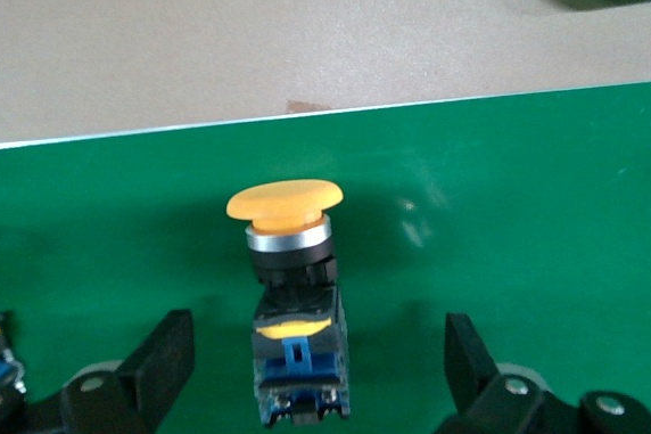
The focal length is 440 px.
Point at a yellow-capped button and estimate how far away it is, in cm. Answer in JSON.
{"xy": [287, 207], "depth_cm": 14.4}
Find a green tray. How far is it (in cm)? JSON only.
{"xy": [548, 214], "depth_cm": 17.0}
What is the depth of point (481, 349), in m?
0.123
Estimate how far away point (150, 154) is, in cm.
16.4
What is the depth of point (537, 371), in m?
0.174
